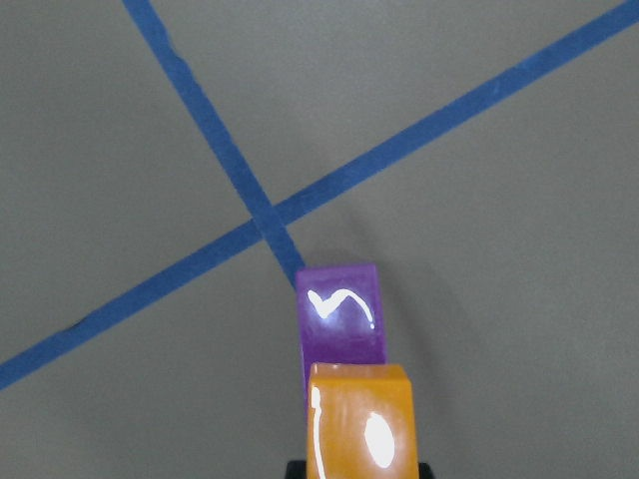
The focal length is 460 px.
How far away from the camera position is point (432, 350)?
0.634 feet

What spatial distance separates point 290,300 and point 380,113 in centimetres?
8.8

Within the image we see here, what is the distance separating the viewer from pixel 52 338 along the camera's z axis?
202 mm

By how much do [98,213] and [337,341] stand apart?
118mm

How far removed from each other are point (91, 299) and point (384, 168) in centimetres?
13.9

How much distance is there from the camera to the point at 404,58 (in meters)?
0.191

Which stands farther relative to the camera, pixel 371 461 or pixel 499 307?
pixel 499 307

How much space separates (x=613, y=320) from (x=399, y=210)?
0.099 metres

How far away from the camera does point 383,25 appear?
0.628 feet

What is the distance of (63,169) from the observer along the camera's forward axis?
0.656 feet

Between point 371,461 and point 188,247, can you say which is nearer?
point 371,461

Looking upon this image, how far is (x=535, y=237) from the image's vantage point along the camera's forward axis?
0.190 metres

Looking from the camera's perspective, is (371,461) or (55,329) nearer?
(371,461)

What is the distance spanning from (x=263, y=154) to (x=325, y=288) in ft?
0.215

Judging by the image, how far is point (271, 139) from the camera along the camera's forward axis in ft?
0.639

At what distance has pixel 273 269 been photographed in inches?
7.72

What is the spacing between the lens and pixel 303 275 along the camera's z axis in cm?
17.3

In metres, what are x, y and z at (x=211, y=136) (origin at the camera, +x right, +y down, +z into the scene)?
(-0.047, -0.043, 0.196)

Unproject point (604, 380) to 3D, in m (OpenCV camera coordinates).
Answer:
(0.117, 0.059, 0.190)

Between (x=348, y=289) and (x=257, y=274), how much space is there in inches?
1.84

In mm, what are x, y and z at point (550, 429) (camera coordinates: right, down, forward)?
(95, 80, 191)
